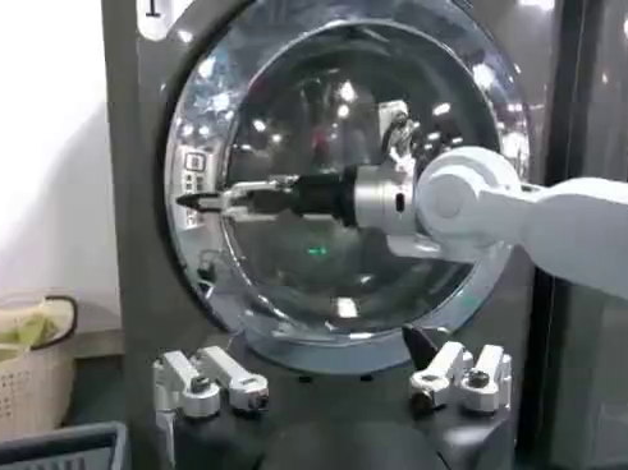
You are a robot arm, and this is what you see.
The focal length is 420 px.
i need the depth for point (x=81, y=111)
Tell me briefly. Around 1.189 metres.
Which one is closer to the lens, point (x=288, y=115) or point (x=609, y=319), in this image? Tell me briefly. Point (x=288, y=115).
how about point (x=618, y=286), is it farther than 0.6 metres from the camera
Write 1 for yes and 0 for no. 0
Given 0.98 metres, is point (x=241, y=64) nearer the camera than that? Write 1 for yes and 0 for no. 1
